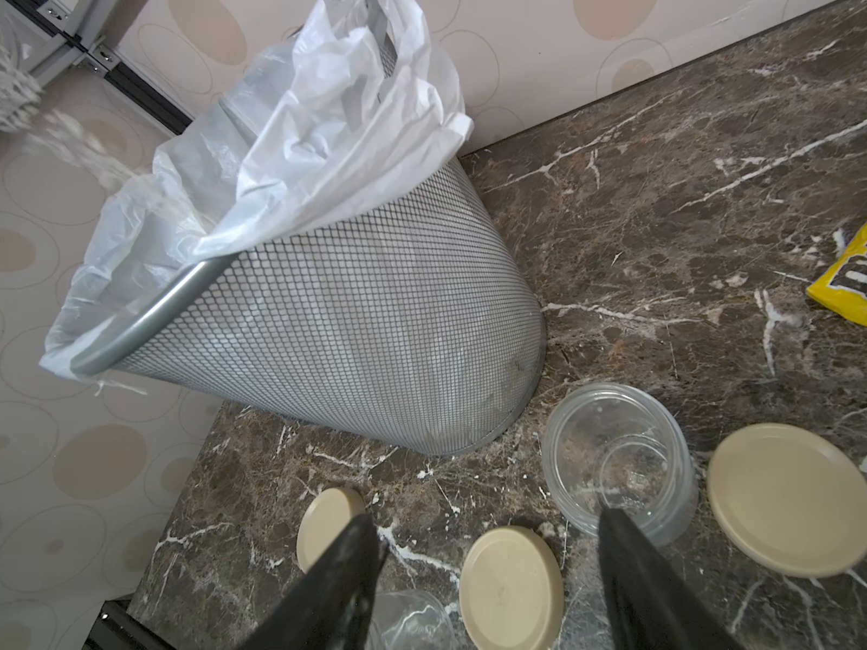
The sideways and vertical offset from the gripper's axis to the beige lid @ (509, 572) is 15 mm to the right and 199 mm down.
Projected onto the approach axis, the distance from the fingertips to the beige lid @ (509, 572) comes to 109 mm.
